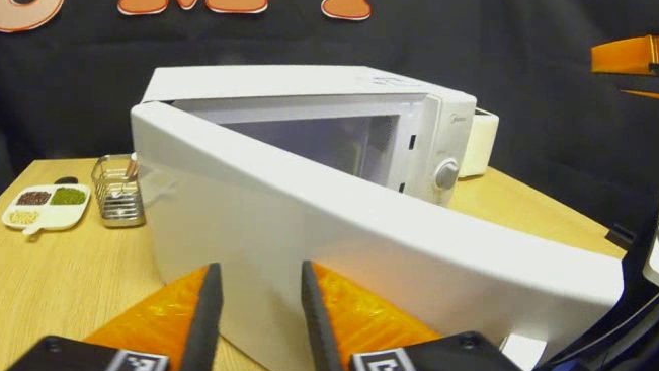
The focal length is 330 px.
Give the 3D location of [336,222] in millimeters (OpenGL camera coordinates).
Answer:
(3, -18, -137)

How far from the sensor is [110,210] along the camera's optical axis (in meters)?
0.447

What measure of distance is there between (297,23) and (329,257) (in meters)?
0.780

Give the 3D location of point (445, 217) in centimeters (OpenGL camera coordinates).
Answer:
(5.1, -1.7, -13.4)

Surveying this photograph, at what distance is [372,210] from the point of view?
0.446 feet

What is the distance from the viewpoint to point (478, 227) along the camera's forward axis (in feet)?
0.420

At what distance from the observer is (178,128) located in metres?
0.200

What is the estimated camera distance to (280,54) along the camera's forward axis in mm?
761

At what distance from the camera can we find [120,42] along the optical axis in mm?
570

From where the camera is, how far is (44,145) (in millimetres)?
622

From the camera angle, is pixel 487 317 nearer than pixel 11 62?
Yes

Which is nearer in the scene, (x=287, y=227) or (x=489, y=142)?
(x=287, y=227)

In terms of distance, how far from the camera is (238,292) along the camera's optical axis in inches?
8.40

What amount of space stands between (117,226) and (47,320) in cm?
23.5

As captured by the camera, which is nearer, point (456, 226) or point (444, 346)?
point (444, 346)

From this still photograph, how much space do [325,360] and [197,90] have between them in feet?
0.964

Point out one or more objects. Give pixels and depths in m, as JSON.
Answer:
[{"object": "microwave oven", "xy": [317, 110], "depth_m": 0.332}]

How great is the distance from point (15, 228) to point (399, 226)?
1.933 feet
